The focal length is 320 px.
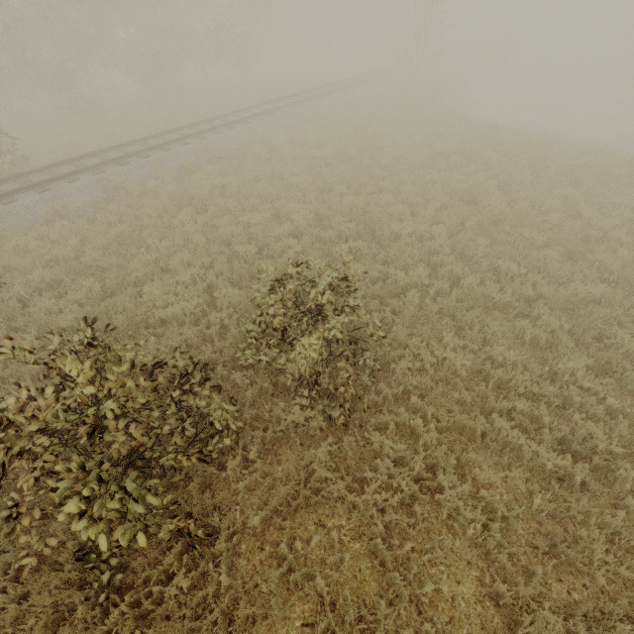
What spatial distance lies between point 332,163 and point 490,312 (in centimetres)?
921

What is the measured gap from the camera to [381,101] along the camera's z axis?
66.3 feet

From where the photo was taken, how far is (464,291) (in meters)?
7.29

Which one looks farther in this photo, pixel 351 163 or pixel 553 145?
pixel 553 145

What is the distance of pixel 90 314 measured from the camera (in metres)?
6.59

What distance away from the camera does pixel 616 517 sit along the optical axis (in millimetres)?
3971

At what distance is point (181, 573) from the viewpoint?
368cm

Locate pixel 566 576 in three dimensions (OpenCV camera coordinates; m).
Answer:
(2.99, 3.11, 3.80)

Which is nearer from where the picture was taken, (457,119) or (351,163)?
(351,163)

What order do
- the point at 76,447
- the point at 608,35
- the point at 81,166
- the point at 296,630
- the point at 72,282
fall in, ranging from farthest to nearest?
the point at 608,35 → the point at 81,166 → the point at 72,282 → the point at 76,447 → the point at 296,630

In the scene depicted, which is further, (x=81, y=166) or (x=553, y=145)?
(x=553, y=145)

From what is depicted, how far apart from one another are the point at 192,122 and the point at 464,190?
45.6 ft

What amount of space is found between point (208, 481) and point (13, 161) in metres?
16.0

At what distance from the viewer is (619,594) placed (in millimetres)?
3639

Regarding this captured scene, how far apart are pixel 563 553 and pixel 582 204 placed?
10381 mm

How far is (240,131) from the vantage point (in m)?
15.9

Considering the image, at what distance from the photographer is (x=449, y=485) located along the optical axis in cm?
438

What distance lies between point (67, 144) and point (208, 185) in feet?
28.2

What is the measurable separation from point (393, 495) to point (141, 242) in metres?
8.79

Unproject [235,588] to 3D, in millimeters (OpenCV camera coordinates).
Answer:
(-982, 3269, 3811)

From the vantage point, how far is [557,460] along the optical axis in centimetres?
428

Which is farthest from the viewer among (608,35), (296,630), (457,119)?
(608,35)
